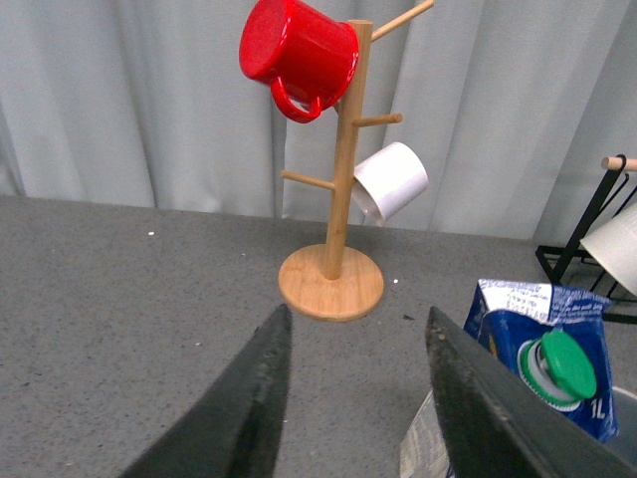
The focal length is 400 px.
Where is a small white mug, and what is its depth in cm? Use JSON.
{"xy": [392, 181], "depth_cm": 40.1}
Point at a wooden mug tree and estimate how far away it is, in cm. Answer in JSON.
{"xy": [338, 199], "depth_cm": 41.2}
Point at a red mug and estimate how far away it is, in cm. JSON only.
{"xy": [300, 50], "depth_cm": 28.3}
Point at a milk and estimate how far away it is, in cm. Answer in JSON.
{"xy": [557, 350], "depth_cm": 17.0}
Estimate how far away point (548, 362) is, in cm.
16.5
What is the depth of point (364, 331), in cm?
43.5
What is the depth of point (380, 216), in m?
0.435
